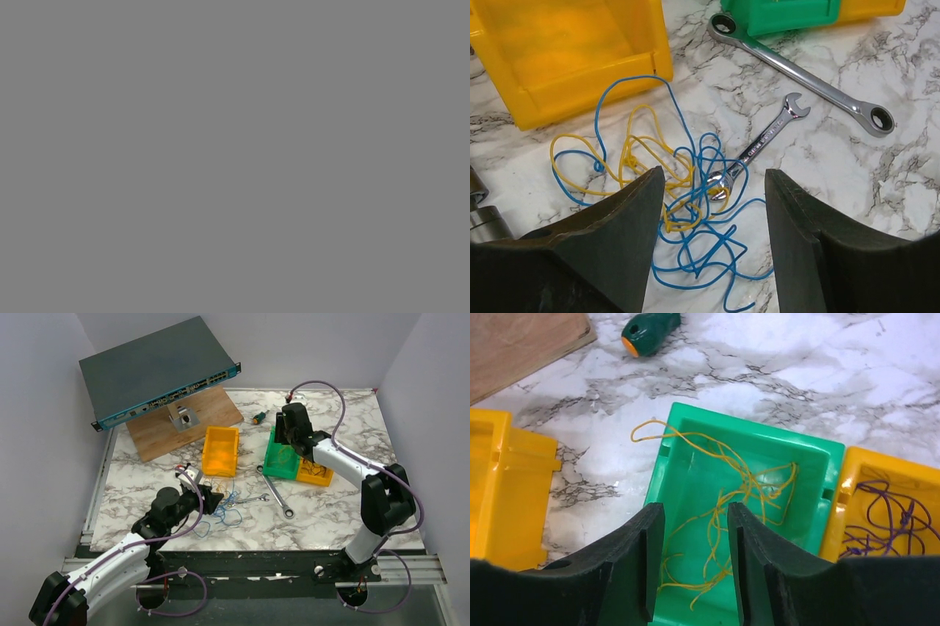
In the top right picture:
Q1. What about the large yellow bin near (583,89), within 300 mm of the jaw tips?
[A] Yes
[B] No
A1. [A]

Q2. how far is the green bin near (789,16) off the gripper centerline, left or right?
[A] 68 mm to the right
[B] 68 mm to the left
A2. [A]

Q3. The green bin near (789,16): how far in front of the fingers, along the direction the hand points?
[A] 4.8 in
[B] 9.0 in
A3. [B]

